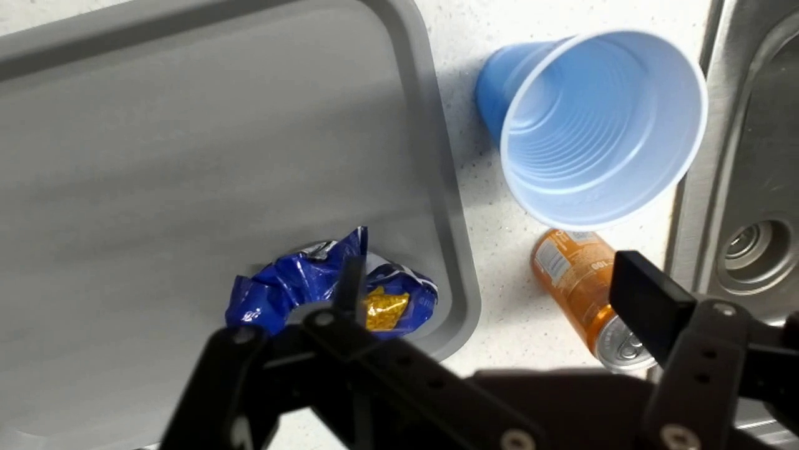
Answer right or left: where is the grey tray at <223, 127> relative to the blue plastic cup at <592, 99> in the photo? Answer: left
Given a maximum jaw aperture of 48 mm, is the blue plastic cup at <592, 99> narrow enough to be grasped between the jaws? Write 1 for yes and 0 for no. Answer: 0
